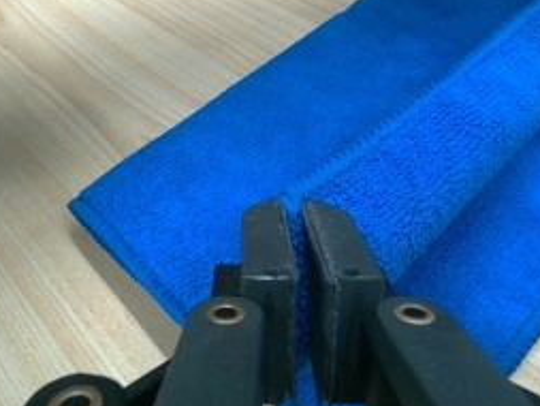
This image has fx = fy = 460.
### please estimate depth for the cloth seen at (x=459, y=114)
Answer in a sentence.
The cloth seen at (x=459, y=114) appears at a camera distance of 15.0 centimeters.

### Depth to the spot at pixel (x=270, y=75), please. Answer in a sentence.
The camera sees the spot at pixel (x=270, y=75) at a depth of 21.9 centimeters.

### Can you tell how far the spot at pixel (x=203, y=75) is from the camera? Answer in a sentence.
The depth of the spot at pixel (x=203, y=75) is 22.6 centimeters.

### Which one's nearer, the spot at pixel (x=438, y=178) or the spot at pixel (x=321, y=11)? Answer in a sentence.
Checking the spot at pixel (x=438, y=178) against the spot at pixel (x=321, y=11), the one with less depth is the spot at pixel (x=438, y=178).

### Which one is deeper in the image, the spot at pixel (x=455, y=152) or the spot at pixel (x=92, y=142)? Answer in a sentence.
Of the spot at pixel (x=92, y=142) and the spot at pixel (x=455, y=152), the one sitting further away is the spot at pixel (x=92, y=142).

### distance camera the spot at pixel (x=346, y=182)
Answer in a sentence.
The spot at pixel (x=346, y=182) sits 12.9 centimeters from the camera.

